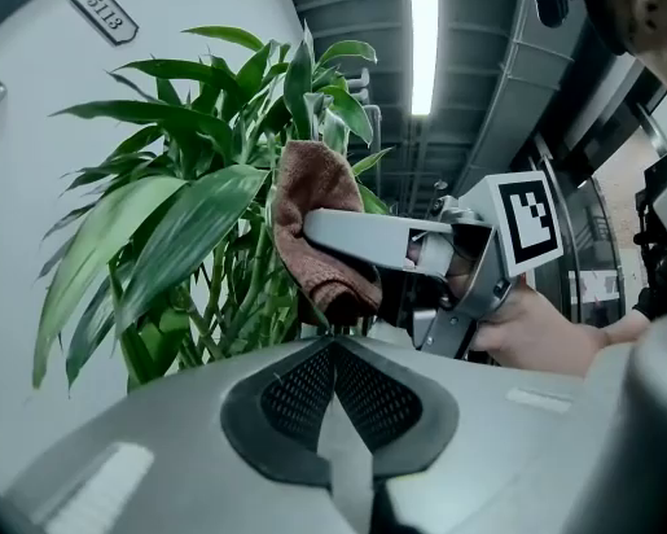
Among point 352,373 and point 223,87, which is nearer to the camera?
point 352,373

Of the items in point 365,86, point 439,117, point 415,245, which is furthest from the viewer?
point 439,117

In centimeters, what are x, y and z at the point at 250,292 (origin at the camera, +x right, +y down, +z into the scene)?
(-11.6, 3.7, 26.5)

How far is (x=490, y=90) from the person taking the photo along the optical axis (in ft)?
3.819

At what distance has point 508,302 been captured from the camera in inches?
4.33

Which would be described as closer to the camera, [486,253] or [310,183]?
[486,253]

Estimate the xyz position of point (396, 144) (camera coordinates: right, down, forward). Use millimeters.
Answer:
(856, -1617, 2228)

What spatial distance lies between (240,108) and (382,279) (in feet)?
1.125

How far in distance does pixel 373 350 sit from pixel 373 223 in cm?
7.3

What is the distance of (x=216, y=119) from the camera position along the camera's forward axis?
0.158 metres

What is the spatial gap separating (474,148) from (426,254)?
8.754 ft

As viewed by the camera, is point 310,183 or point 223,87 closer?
point 310,183

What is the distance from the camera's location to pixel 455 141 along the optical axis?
1979 millimetres

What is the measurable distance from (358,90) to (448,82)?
96.6cm

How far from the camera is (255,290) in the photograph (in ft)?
0.868

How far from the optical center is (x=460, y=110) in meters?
1.531

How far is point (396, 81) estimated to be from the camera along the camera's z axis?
1385mm

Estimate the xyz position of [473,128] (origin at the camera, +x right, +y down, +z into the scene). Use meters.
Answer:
(1.709, -1.615, 1.702)

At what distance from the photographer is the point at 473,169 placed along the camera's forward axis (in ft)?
6.698

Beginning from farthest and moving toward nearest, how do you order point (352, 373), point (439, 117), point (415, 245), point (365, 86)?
point (439, 117) > point (365, 86) > point (415, 245) > point (352, 373)

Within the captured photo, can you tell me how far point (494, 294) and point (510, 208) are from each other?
0.178 feet

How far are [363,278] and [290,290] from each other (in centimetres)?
17.3

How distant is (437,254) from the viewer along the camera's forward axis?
0.117m
